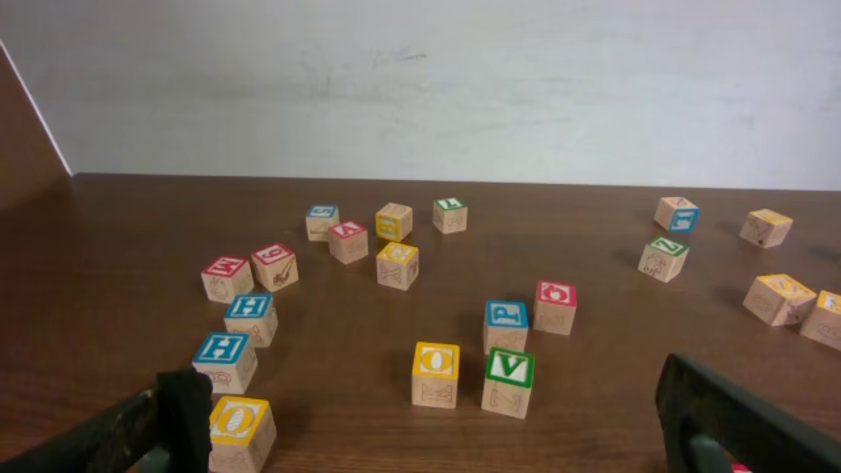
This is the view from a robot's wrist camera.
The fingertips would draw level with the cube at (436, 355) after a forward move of 155 mm.
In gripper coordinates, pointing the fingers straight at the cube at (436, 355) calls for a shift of 11 mm right and 128 mm down.
